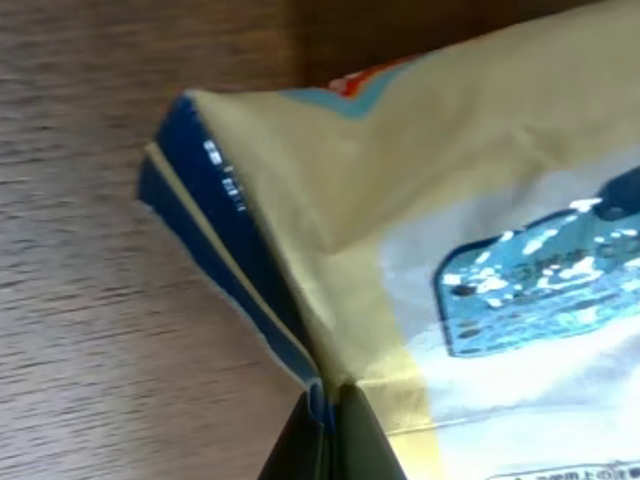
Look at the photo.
For a straight-on approach to the package, shift the end effector 3.1 centimetres right and 3.3 centimetres up.
